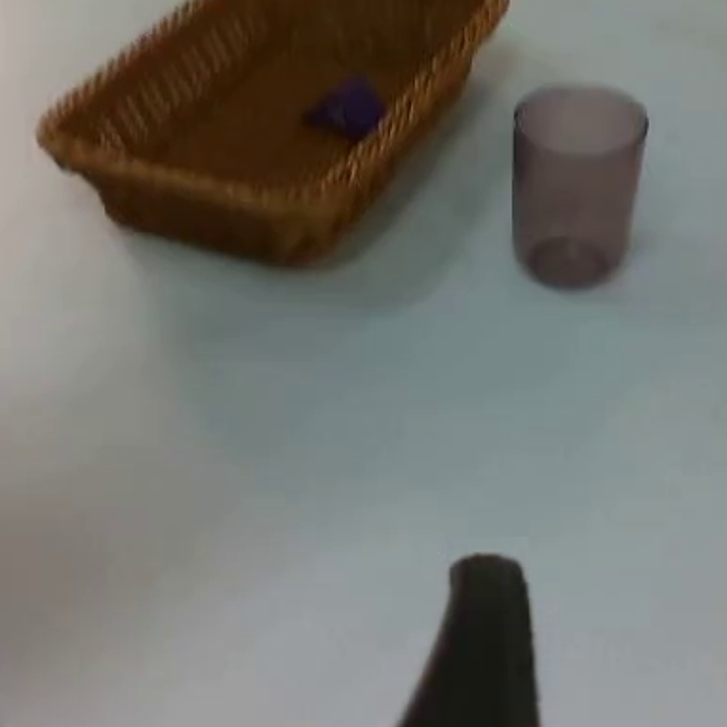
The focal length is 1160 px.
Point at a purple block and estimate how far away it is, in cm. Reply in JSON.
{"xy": [351, 111], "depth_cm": 74.2}
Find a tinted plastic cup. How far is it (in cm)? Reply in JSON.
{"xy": [579, 136], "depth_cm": 62.8}
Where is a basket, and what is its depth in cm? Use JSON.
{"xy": [193, 141], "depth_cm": 76.1}
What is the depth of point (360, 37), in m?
0.841
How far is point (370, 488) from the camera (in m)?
0.540
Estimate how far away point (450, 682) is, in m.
0.090
